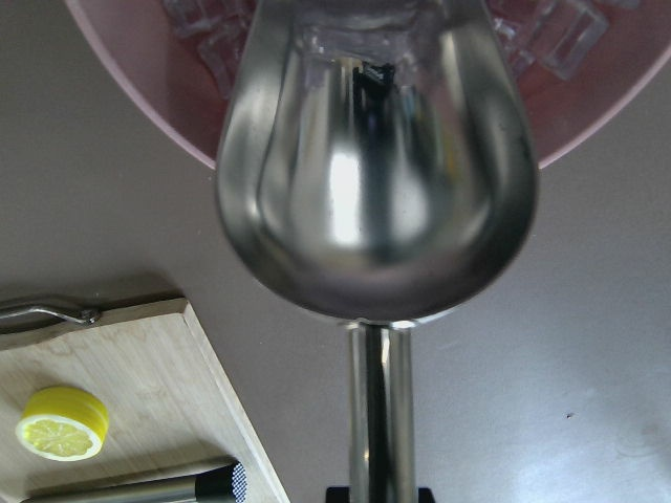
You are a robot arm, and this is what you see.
Query: Kindly provide the distance between the surface at x=128, y=191 and the surface at x=8, y=290. Reply in plain English.
Result: Taking depth into account, the surface at x=128, y=191 and the surface at x=8, y=290 are 118 millimeters apart.
Query: i need the depth for the surface at x=127, y=457
Reply in plain English.
Result: As far as I can tell, the surface at x=127, y=457 is 400 millimeters from the camera.
Query: What's the camera's distance to the surface at x=289, y=34? Reply in plain English.
Result: The camera sees the surface at x=289, y=34 at a depth of 134 millimeters.
Query: Is the surface at x=322, y=399 at less than 200 millimeters from the camera? Return a boolean.
Result: False
Query: which is nearer, the surface at x=331, y=269 or the surface at x=128, y=191
Reply in plain English.
Result: Of the two, the surface at x=331, y=269 and the surface at x=128, y=191, the one nearest the camera is the surface at x=331, y=269.
